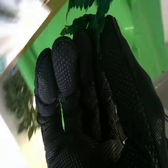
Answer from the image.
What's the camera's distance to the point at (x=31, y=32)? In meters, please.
about 0.35 m
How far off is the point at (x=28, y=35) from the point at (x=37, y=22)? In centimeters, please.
about 6 cm
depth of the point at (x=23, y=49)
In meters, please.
about 0.40 m
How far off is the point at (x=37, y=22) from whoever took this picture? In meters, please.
about 0.33 m
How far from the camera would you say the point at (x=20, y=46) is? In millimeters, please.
about 357 mm
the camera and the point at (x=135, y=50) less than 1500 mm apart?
yep
